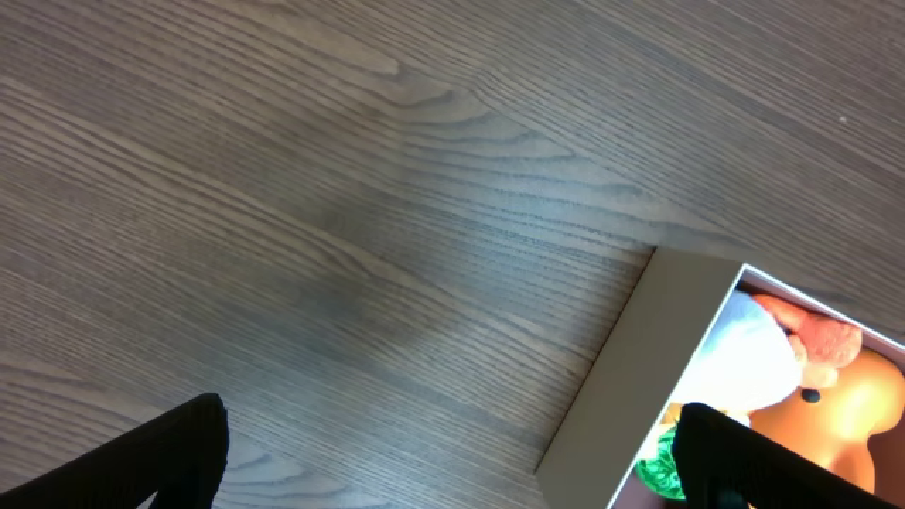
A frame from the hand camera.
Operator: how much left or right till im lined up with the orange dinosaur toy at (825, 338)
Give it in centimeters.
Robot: That's 20.9 cm to the right.
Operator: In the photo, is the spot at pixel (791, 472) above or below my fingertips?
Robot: The spot at pixel (791, 472) appears below the fingertips in the photo.
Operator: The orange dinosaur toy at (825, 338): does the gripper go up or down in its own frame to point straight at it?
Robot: Move the gripper down.
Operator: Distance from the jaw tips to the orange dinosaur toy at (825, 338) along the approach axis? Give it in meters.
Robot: Close to 0.139 m.
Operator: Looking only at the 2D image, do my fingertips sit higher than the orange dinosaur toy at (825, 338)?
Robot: No.
